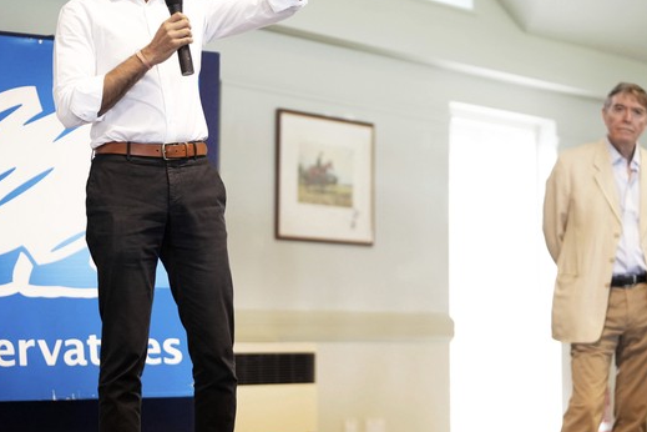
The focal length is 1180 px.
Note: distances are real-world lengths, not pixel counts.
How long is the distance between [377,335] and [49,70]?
103 inches

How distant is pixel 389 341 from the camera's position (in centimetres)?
603

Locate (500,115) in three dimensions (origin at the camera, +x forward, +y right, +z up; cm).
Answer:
(689, 104, 59)

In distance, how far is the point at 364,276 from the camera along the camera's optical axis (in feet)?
19.6

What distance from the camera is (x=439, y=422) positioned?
623 cm

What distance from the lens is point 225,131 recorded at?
18.0 ft

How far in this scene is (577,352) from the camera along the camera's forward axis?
13.4 feet

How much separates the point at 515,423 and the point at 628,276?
9.96 ft

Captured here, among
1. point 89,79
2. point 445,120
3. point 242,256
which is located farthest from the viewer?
point 445,120

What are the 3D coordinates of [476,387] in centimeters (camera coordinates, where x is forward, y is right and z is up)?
(674, 88, -98)

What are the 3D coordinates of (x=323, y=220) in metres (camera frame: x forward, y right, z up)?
(5.81, 0.00, -0.02)

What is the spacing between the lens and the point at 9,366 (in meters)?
3.63

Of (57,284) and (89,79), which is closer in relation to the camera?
(89,79)

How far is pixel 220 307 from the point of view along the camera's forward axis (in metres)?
2.68

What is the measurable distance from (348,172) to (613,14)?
6.49ft

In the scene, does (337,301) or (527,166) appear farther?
(527,166)

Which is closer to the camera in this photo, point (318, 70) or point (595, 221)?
point (595, 221)

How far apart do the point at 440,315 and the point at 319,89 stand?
1.40 meters

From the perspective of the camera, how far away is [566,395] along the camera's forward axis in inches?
276

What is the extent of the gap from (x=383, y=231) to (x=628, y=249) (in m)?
2.13

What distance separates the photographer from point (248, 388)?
517 cm

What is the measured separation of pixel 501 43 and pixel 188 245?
4269 mm

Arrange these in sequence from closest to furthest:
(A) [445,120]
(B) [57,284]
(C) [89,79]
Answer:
1. (C) [89,79]
2. (B) [57,284]
3. (A) [445,120]
